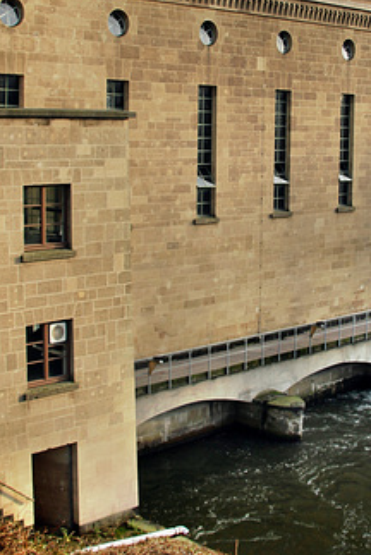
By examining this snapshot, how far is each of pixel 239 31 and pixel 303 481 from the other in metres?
12.4

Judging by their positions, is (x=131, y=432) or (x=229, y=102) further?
(x=229, y=102)

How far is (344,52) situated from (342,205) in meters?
5.10

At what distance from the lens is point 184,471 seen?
23379 millimetres

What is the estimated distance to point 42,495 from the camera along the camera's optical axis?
17.9 meters

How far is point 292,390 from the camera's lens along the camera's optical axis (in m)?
28.8

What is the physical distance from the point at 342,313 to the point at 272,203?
544 cm

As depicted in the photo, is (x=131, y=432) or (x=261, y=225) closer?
(x=131, y=432)

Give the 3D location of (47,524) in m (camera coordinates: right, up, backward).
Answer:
(-2.59, -4.65, -17.83)

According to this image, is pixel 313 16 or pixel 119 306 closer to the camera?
pixel 119 306

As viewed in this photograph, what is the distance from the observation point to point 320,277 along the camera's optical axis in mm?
29552

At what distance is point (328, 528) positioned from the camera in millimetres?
20210

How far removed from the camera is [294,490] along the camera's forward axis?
2226cm

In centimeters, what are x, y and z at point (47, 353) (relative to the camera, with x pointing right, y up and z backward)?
(-249, -135, -1687)

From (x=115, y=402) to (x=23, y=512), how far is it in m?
2.68

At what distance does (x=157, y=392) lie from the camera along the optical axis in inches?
893

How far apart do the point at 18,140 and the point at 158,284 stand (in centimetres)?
900

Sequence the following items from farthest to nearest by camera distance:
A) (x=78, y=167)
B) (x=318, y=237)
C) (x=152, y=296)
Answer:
(x=318, y=237), (x=152, y=296), (x=78, y=167)

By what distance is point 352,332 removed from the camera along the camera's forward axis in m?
29.1

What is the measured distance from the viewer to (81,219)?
17.2 m

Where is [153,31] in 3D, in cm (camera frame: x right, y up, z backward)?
(-83, 635, -2332)

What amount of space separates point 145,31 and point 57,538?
508 inches

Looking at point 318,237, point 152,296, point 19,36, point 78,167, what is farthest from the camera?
point 318,237
